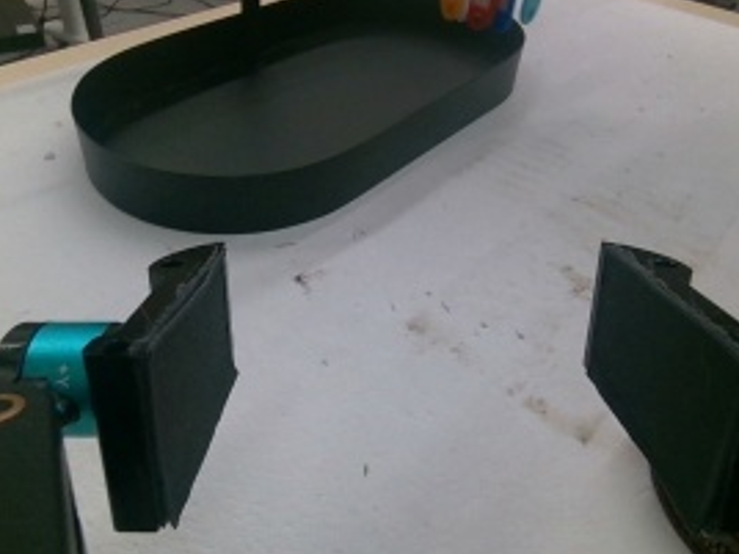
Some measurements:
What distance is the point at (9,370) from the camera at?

About 7.8 centimeters.

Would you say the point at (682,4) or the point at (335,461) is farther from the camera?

The point at (682,4).

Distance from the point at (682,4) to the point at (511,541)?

About 57.7 centimeters.

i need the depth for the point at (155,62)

About 33.7 centimeters.

